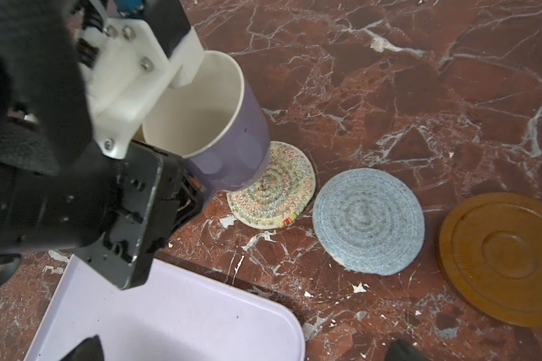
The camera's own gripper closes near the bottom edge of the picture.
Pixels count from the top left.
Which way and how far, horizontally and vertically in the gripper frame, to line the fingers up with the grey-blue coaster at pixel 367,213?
The gripper should go 13.1 cm right and 6.8 cm down.
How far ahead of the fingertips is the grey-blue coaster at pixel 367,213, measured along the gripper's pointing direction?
Around 19.6 cm to go.
